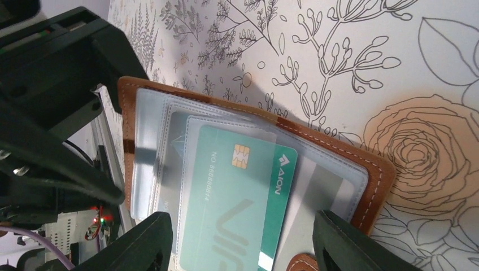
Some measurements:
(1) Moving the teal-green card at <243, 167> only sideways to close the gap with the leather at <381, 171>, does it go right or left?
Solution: Right
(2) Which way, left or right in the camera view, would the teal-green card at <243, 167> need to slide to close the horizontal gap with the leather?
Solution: Right
